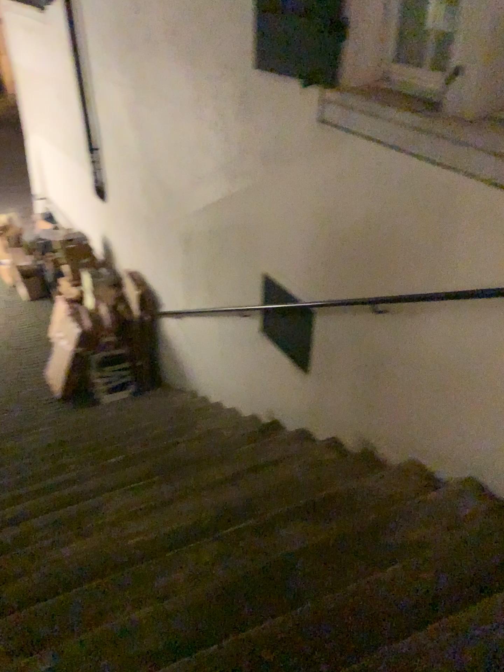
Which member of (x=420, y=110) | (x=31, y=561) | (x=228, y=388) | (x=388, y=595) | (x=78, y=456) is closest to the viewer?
(x=388, y=595)

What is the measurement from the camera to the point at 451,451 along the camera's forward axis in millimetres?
2402

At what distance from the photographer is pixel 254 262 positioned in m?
3.54

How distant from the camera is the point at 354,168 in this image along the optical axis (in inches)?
98.6

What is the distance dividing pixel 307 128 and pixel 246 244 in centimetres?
99

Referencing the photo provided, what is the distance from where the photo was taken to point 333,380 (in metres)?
3.10

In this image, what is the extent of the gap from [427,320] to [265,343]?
151cm

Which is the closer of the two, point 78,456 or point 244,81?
point 244,81

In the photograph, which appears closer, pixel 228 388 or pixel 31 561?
pixel 31 561

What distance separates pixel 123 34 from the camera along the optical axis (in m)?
4.38

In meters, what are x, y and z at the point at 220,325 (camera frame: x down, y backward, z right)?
(-0.02, -4.23, -0.23)

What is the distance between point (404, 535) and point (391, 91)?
1860 millimetres

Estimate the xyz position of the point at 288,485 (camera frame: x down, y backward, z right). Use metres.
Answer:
(0.80, -2.83, 0.19)

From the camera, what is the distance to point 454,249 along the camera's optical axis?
2.13 meters

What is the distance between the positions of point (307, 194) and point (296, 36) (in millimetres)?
721

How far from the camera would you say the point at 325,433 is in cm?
329

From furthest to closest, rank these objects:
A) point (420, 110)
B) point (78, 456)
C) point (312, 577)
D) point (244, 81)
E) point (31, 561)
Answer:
point (78, 456) → point (244, 81) → point (31, 561) → point (420, 110) → point (312, 577)

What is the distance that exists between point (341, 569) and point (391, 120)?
1.73m

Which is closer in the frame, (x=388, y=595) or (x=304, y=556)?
(x=388, y=595)

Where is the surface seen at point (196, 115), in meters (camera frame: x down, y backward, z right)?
(-1.40, -3.66, -0.36)

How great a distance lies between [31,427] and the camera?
4.94m

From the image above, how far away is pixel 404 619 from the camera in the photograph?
5.33ft

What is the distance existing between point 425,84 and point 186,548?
217 cm
